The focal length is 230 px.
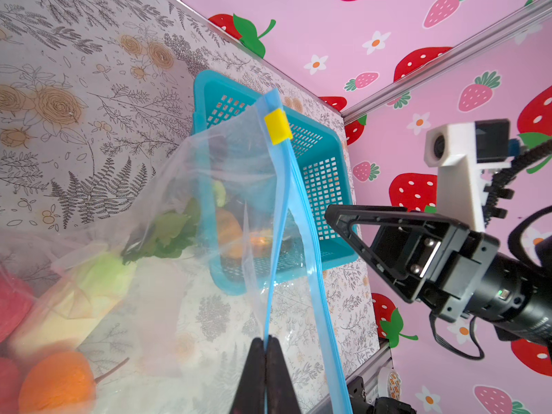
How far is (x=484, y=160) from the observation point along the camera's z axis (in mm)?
192

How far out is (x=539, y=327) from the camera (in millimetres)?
190

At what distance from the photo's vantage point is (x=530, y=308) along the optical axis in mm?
186

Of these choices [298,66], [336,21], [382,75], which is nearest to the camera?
[336,21]

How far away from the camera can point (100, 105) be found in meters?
0.293

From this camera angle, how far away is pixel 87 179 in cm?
26.6

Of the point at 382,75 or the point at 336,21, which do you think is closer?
the point at 336,21

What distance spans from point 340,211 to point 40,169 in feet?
1.025

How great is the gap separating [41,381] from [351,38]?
2.490 feet

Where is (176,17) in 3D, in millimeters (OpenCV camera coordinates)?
(-175, -307, 409)

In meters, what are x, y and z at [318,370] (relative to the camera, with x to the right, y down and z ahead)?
(0.088, 0.324, 0.482)

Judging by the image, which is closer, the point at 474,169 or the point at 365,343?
the point at 474,169

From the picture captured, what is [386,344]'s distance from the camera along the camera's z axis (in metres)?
0.728

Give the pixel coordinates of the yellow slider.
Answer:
(277,125)

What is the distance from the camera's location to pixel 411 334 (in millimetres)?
704

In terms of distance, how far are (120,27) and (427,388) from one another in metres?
1.044

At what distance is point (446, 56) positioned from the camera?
67.8 centimetres

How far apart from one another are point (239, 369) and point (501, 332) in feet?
1.076
